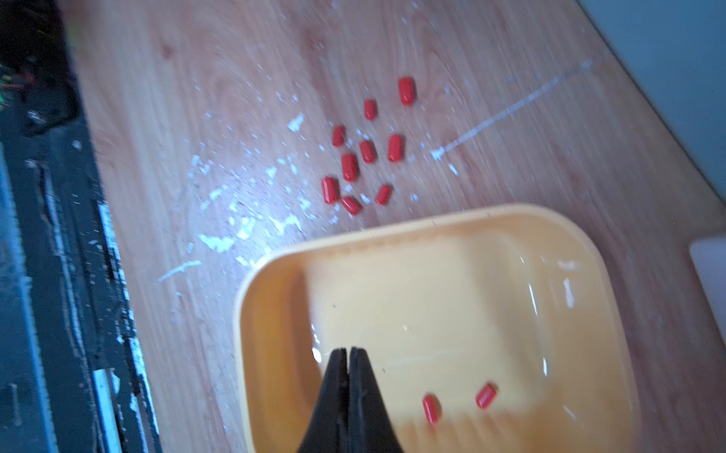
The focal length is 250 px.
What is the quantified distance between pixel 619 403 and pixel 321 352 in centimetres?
21.4

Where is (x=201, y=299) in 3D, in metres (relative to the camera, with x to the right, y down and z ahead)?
(-0.156, 0.074, 0.258)

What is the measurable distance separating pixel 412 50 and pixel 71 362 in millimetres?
467

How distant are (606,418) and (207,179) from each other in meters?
0.37

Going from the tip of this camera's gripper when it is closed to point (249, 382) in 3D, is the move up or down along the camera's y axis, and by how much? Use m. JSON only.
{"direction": "down", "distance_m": 0.057}

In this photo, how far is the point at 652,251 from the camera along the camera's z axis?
0.690ft

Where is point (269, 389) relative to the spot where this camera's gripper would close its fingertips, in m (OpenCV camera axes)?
(-0.068, 0.072, 0.104)

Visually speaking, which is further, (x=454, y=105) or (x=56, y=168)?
(x=56, y=168)

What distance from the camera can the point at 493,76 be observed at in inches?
9.41

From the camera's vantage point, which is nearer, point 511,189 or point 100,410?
point 511,189

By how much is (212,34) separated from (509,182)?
1.123 feet

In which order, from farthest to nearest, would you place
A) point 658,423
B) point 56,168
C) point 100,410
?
1. point 56,168
2. point 100,410
3. point 658,423

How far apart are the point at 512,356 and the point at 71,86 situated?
541 millimetres

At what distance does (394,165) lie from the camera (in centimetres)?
24.4

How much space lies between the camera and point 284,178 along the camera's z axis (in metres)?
0.26

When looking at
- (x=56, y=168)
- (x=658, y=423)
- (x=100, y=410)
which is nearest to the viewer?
(x=658, y=423)

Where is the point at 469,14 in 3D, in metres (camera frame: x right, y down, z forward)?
(0.110, -0.188, 0.247)

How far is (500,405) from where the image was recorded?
0.695 feet

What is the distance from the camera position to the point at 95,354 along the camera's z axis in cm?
26.8

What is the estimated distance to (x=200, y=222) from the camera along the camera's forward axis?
0.869 feet

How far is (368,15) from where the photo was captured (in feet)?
0.85

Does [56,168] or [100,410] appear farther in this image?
[56,168]

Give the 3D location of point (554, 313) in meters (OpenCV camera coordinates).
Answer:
(0.166, 0.072, 0.213)

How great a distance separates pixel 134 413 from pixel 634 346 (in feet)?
1.51

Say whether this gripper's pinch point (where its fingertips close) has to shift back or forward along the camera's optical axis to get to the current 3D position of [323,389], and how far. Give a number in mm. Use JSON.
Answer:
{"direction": "back", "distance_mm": 21}

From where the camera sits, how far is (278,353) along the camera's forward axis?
0.732 feet

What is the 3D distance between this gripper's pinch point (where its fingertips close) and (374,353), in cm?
14.9
